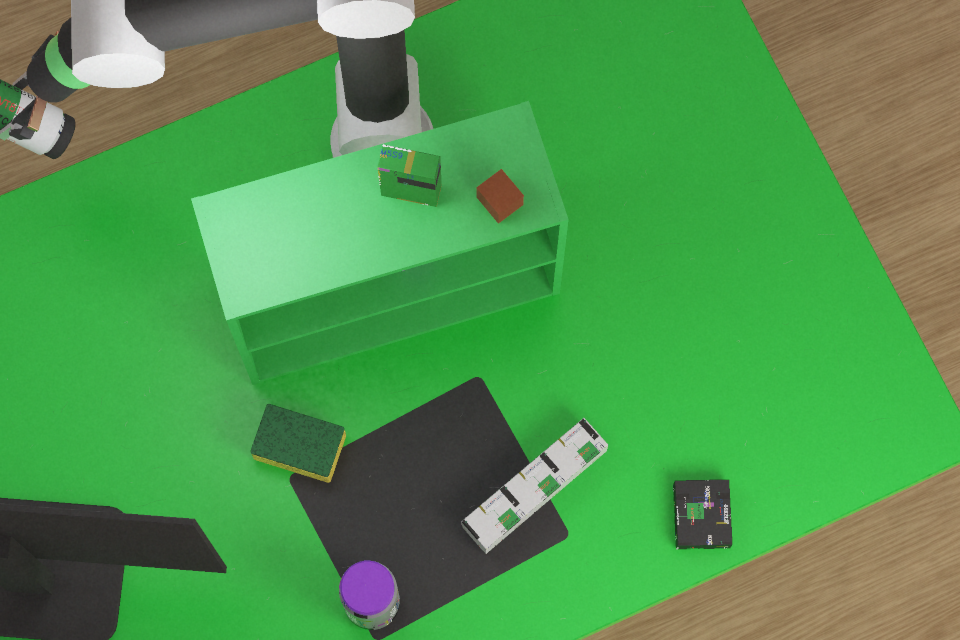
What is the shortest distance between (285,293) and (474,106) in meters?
0.505

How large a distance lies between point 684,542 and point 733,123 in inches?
22.15

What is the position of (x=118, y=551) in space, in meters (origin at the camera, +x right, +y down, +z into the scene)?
(-0.411, 0.263, 2.574)

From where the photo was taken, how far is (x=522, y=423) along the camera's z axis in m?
2.841

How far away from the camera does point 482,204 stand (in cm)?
259.7

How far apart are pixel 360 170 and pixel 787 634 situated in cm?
139.9

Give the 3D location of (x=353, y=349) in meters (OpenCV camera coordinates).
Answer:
(-0.160, 0.037, 2.856)

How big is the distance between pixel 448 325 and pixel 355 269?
0.317 m

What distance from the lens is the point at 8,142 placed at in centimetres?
388.2

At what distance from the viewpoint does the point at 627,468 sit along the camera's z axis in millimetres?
2825

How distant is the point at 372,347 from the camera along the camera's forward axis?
2860mm

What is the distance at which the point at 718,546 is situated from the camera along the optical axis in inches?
109.52

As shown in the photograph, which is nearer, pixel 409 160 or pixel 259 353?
pixel 409 160

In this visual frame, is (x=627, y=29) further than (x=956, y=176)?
No

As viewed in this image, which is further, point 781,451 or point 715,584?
point 715,584

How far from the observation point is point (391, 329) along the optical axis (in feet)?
9.394

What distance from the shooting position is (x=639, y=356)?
286.4 cm
